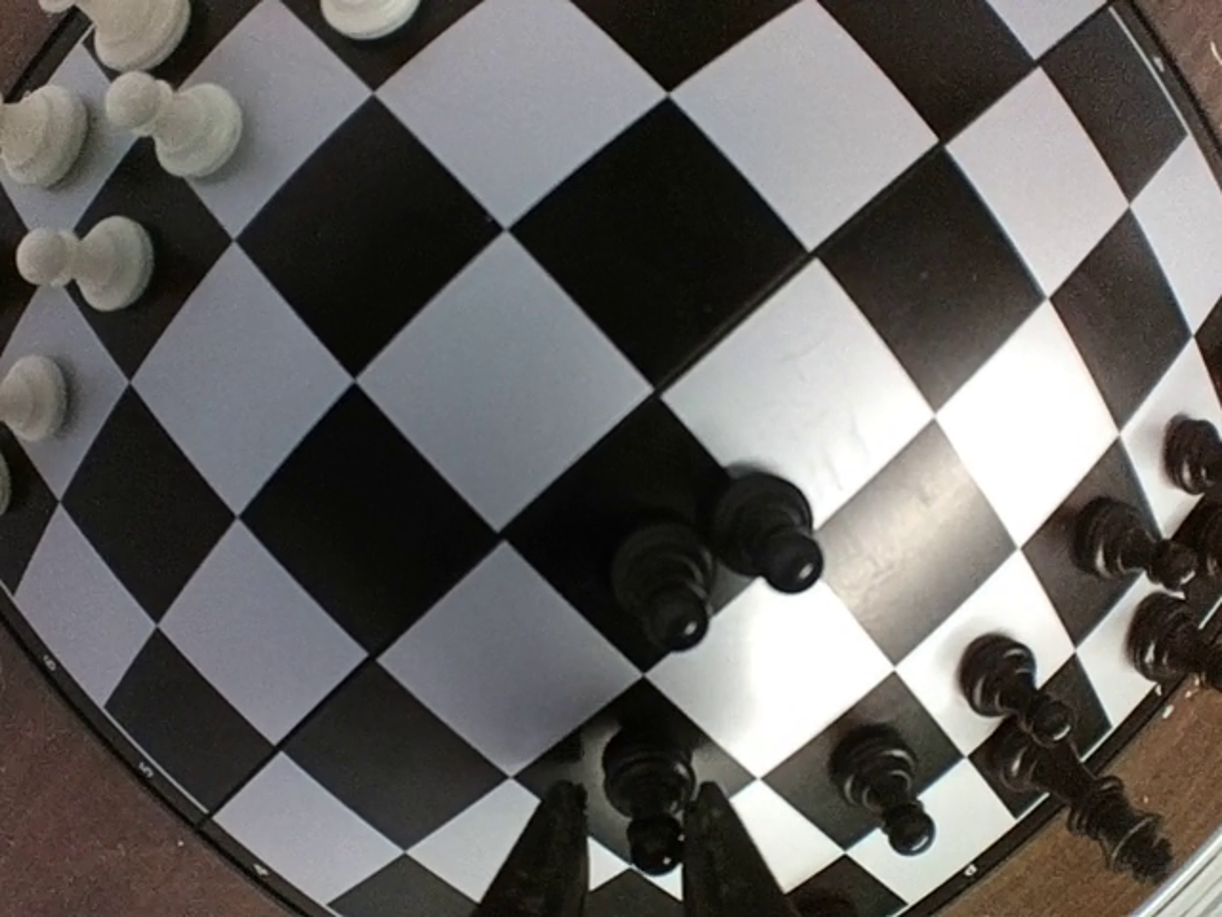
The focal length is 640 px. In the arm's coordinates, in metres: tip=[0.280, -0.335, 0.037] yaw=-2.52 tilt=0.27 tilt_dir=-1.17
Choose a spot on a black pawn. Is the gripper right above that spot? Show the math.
Black pawn: pixel (760, 514)
Going straight down, the gripper lands at: (635, 810)
Offset right in the image ≈ 0.018 m
Offset up in the image ≈ 0.047 m
Image right, in the arm's axes = (cos(yaw), sin(yaw)) = (cos(-2.52), sin(-2.52)) = (-0.813, -0.582)
Image up, in the arm's axes = (-sin(yaw), cos(yaw)) = (0.582, -0.813)
Move = offset right × image right + offset up × image up = 0.018 × (-0.813, -0.582) + 0.047 × (0.582, -0.813) = (0.013, -0.049) m
Goal = tip + move = (0.280, -0.335) + (0.013, -0.049) = (0.293, -0.384) m
Distance to move = √(0.013² + (-0.049)²) = 0.051 m
Lined up (within 0.02 m)? 0.051 ≥ 0.02, so no
